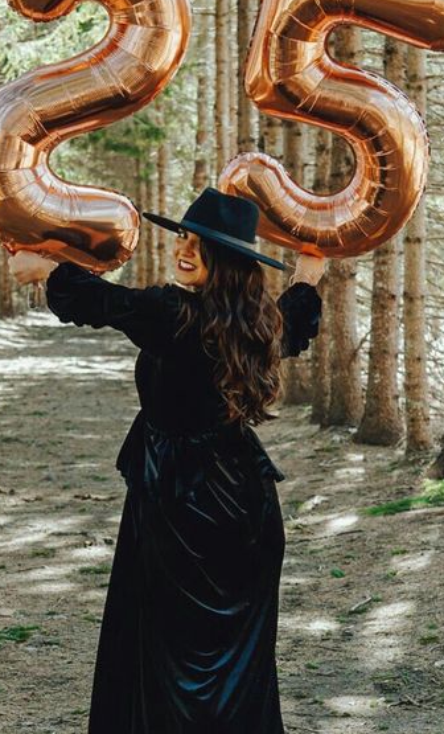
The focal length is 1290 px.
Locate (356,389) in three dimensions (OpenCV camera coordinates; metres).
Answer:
(1.51, 0.25, 14.59)

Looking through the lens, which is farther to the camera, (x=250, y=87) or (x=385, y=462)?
(x=385, y=462)

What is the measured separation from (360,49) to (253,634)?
9981 millimetres

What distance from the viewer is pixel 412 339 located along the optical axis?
12.1 meters

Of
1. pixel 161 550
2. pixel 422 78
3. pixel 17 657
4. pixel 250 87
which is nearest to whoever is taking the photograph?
pixel 161 550

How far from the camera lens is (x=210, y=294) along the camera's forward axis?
4.20 metres

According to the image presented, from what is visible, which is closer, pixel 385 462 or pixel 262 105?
pixel 262 105

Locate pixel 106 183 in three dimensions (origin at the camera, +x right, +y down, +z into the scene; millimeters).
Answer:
(-3592, -5701, 40325)

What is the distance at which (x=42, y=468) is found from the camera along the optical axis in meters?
14.0

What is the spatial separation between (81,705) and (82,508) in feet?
18.0

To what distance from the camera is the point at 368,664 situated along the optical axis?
706 cm

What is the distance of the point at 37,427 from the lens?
17219 millimetres

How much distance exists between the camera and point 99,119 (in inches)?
188

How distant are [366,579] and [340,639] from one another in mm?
1253

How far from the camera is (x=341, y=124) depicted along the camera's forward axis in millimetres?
4908

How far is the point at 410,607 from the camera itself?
311 inches

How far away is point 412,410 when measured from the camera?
12075 mm

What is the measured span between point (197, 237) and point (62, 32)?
48.1 ft

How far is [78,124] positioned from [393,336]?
338 inches

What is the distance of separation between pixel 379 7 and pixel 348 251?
91 cm

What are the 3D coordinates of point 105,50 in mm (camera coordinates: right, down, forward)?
(-423, -1142, 4710)

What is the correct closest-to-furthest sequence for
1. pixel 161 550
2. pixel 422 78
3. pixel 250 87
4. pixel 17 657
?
pixel 161 550
pixel 250 87
pixel 17 657
pixel 422 78
